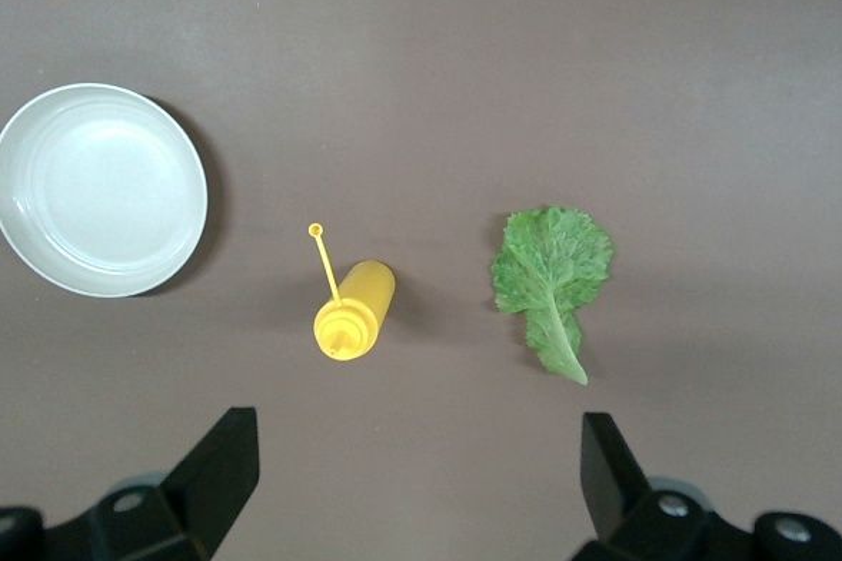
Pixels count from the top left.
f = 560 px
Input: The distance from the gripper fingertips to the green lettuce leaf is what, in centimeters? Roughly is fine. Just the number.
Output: 38
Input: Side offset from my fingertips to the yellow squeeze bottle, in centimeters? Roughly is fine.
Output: left 7
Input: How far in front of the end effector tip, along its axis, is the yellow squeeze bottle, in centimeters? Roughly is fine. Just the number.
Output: 23
